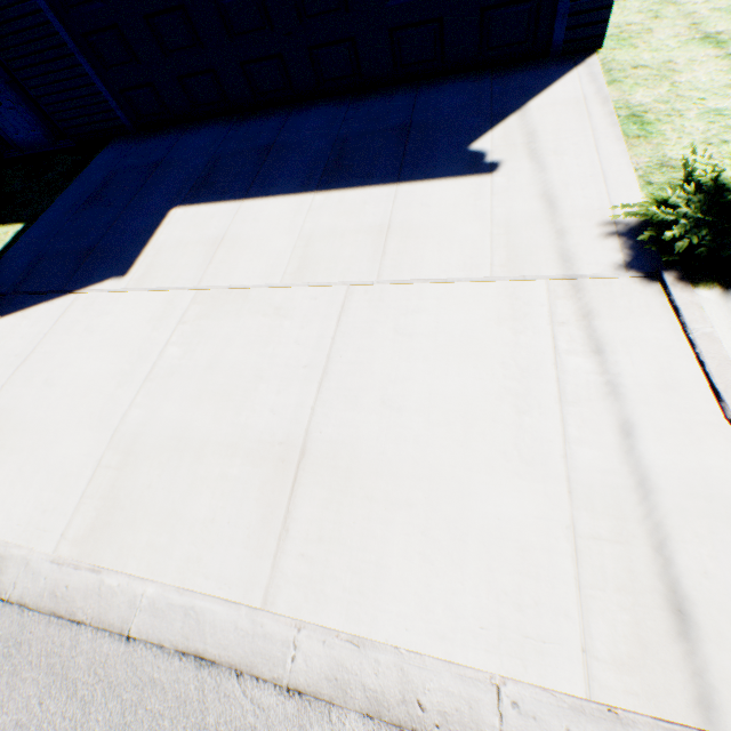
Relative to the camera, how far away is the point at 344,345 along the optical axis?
12.5ft

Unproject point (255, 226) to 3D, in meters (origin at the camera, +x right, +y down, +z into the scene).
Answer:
(-1.62, -2.04, 5.37)

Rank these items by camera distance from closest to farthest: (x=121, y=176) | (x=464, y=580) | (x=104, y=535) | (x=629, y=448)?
(x=464, y=580) < (x=629, y=448) < (x=104, y=535) < (x=121, y=176)

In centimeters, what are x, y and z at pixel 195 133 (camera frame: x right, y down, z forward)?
(-357, -490, 770)

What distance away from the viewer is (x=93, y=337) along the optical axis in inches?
189

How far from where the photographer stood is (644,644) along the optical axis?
2.13 m

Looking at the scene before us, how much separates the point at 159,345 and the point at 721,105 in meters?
7.51

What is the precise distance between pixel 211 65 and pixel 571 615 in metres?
9.73

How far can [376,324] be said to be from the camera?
3.86m

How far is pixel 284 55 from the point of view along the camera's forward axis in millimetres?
6703

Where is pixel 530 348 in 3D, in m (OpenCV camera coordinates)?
(1.49, -0.15, 3.30)

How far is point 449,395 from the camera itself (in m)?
3.22

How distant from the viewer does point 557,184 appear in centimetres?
441

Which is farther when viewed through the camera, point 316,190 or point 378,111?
point 378,111

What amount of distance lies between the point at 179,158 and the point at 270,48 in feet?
8.58

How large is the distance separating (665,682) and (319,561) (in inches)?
85.3

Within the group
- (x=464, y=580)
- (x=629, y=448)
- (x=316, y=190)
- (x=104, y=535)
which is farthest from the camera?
(x=316, y=190)

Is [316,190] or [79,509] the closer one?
[79,509]

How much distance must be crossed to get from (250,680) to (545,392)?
302 cm

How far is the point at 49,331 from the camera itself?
16.7 feet

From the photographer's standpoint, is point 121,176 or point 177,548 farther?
point 121,176

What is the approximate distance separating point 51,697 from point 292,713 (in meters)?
1.90

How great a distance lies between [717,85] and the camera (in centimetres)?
474
